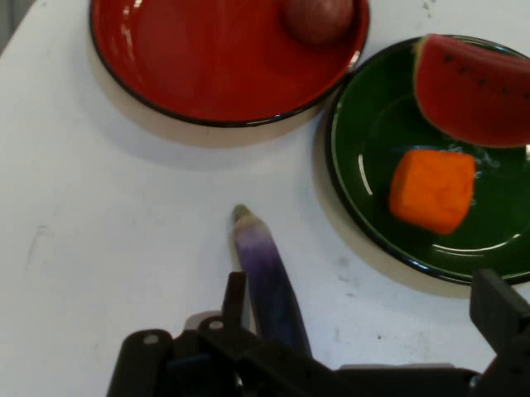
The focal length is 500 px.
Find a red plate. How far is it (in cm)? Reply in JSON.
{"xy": [199, 74], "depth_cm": 45.4}
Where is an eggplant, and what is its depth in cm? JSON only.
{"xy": [267, 280], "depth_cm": 35.3}
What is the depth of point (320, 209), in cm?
40.9
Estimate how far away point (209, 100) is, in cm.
44.3
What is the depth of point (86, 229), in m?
0.396
